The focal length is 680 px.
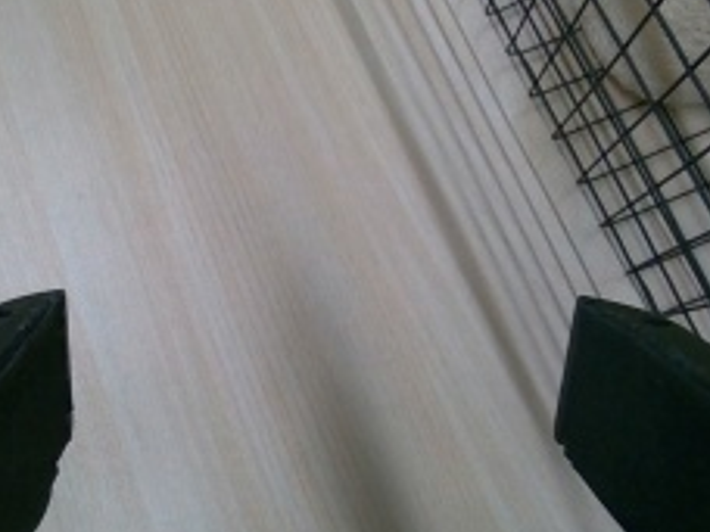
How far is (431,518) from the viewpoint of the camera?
6.68 inches

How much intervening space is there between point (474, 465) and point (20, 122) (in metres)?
0.158

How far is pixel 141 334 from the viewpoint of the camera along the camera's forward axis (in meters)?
0.176

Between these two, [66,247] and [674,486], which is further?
[66,247]

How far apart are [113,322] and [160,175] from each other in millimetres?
43

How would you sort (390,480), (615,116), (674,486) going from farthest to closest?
(615,116)
(390,480)
(674,486)

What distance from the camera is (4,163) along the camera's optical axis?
18.5cm

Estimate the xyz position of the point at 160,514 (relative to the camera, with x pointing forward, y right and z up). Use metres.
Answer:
(0.166, -0.050, -0.064)

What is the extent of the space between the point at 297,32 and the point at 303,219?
2.22 inches

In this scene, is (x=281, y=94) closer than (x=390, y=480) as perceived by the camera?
No

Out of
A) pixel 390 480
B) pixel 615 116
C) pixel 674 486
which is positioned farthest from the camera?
pixel 615 116

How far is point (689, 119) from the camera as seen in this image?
193 millimetres

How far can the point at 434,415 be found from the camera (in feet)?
0.575

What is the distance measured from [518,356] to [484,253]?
2.8 centimetres

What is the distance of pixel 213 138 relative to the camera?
18.9 cm

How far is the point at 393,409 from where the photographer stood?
0.574ft

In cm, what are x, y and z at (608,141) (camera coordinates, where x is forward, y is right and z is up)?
(19.2, 6.6, 3.3)

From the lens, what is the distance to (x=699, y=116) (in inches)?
7.60

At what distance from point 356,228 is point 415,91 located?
0.140 ft

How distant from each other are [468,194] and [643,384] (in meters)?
0.108

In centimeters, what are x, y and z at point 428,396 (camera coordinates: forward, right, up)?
(17.6, 1.8, -3.3)

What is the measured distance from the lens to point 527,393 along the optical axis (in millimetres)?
177
